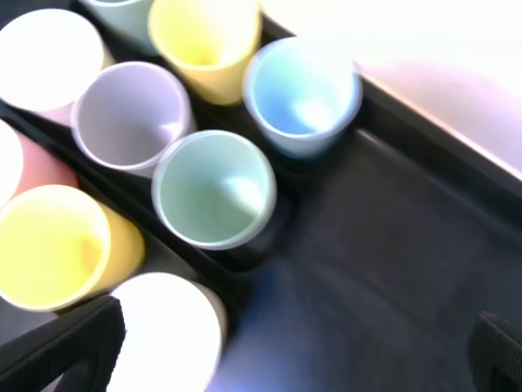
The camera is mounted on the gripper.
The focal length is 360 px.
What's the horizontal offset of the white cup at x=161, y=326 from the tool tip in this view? left by 8.2 centimeters
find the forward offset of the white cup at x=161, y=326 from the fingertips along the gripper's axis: 8.0 centimeters
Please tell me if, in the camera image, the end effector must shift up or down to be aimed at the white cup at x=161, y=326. down
